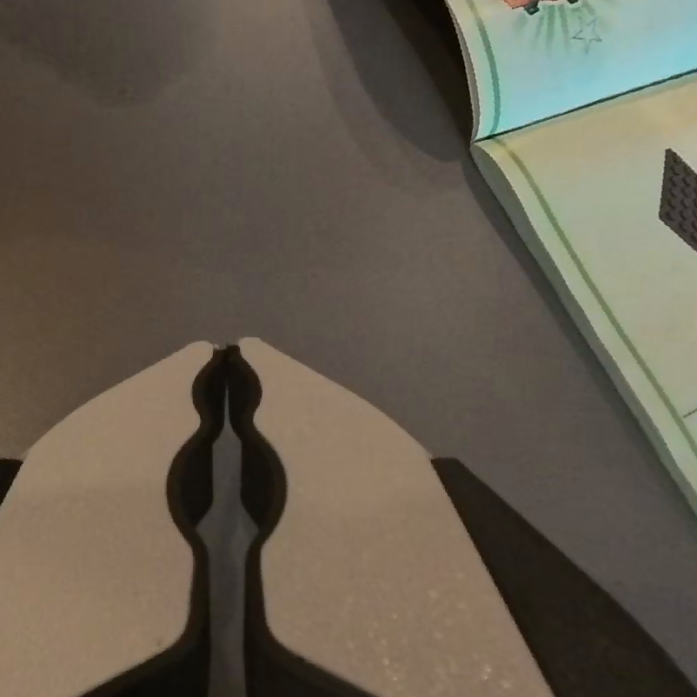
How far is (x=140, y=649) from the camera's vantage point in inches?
2.59

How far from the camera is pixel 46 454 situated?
0.090 meters

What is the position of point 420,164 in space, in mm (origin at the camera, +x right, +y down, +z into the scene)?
(19, -55, 226)

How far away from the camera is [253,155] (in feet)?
0.678

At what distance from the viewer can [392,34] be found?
24.4 cm

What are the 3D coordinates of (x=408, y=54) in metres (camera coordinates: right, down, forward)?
(0.016, -0.095, 0.243)

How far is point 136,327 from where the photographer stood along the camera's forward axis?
173 mm

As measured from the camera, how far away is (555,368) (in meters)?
0.212

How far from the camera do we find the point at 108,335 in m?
0.170

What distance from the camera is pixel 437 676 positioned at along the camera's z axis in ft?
0.225

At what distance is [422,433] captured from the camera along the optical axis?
0.621 feet
